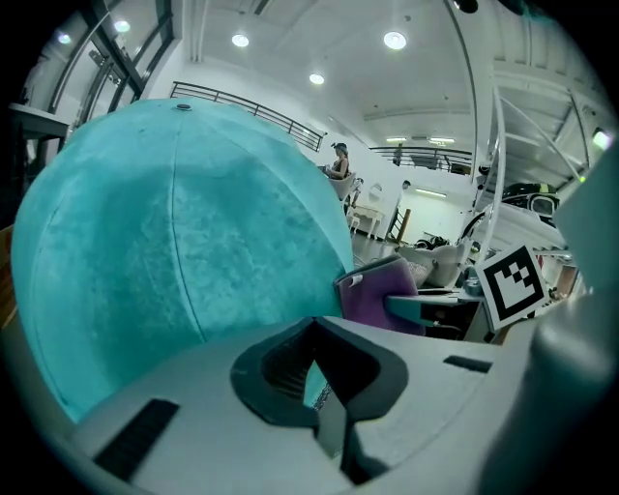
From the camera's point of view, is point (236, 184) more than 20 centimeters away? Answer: No.
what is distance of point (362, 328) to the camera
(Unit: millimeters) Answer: 81
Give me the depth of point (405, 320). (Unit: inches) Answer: 6.4
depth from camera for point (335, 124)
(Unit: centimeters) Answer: 542.8
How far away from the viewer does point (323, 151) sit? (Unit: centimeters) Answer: 536.9
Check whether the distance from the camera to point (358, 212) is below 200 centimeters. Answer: No.
